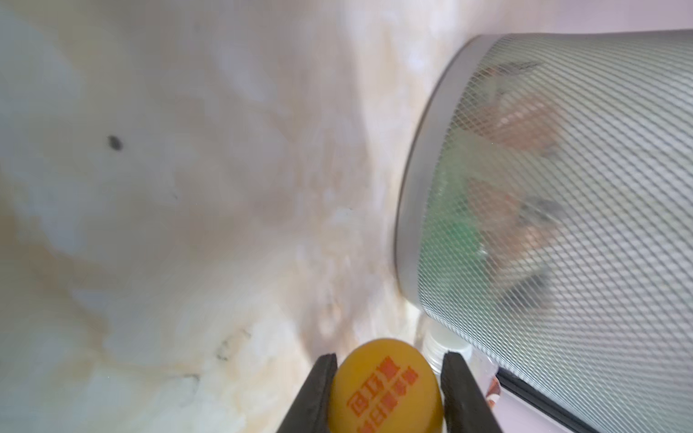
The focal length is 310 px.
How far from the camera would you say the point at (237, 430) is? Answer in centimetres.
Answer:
13.7
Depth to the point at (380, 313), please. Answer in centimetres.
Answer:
20.6
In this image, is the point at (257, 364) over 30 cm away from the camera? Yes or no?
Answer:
No.
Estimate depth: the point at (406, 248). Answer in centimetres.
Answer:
18.4
